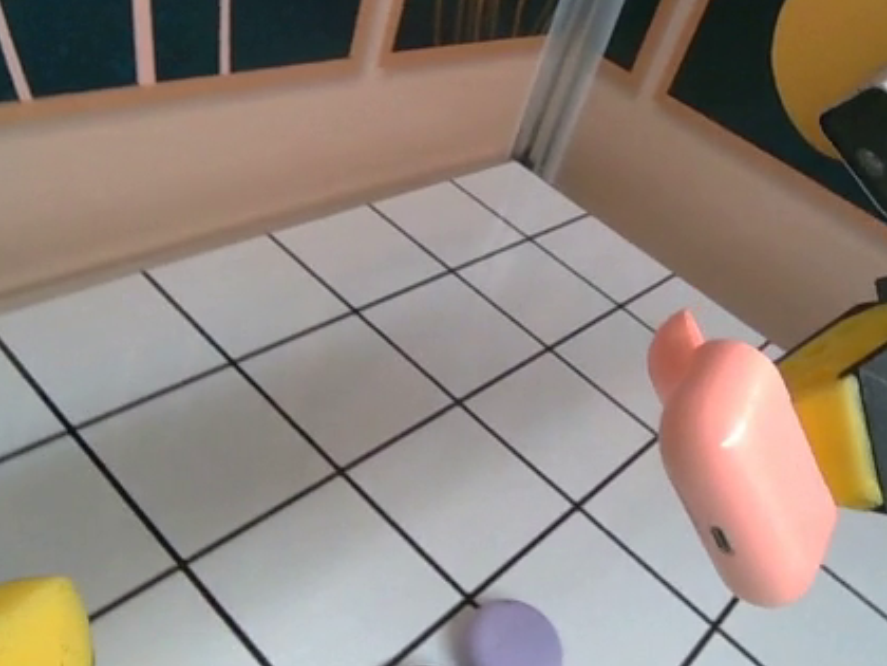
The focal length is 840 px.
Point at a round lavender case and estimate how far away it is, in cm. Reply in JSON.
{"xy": [510, 654], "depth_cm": 38.9}
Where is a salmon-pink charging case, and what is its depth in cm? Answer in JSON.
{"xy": [740, 464], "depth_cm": 16.8}
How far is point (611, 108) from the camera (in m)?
0.822
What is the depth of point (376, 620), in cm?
40.3
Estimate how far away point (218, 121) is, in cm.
55.9
